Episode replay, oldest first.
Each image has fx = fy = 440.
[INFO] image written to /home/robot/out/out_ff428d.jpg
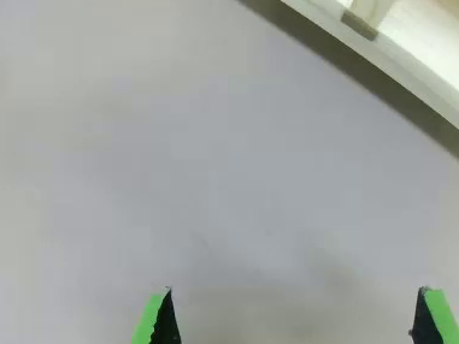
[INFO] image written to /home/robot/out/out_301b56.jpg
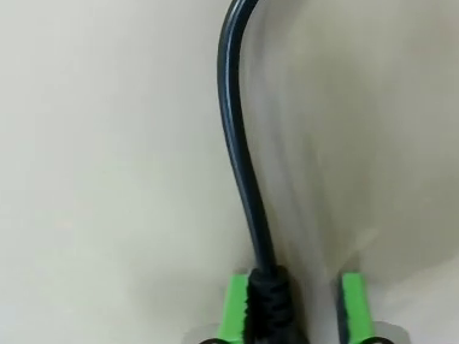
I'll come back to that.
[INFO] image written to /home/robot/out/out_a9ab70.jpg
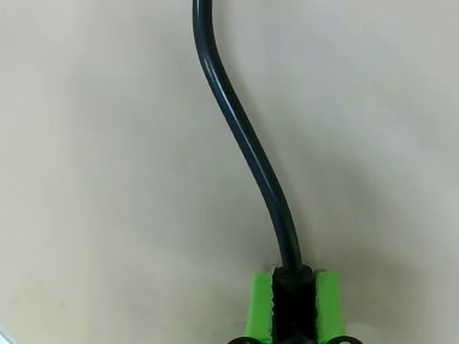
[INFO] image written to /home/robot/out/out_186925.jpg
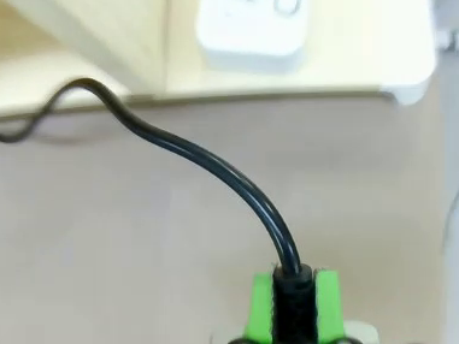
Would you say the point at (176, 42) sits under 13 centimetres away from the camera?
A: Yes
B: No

B

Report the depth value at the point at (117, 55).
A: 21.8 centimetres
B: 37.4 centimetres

A

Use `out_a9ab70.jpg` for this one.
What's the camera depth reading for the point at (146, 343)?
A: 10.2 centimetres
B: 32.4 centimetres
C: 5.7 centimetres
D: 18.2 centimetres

D

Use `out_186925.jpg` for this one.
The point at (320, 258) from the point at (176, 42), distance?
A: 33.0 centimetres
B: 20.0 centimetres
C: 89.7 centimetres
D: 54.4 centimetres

B

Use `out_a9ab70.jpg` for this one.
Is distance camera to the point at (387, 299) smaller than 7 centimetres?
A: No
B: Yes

A

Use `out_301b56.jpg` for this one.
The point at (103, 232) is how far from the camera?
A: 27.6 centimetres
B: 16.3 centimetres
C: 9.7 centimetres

B

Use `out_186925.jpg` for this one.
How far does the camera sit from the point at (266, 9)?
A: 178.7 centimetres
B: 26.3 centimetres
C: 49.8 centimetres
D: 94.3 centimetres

B

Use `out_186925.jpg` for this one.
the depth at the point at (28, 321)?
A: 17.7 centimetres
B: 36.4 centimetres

B

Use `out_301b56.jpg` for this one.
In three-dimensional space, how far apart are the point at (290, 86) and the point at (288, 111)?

0.8 centimetres

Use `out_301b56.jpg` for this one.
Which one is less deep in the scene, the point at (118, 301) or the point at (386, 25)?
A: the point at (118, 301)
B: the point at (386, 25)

B

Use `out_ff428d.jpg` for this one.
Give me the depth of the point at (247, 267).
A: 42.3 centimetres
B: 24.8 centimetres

B

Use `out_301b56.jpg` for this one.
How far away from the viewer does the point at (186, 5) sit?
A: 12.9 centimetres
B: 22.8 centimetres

A

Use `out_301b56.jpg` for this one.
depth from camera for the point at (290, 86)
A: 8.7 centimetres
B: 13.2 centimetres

B

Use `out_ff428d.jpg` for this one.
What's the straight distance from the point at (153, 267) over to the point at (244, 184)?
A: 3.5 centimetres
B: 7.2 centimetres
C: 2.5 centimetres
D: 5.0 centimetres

B

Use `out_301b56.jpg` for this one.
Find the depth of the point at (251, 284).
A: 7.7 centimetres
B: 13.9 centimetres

B

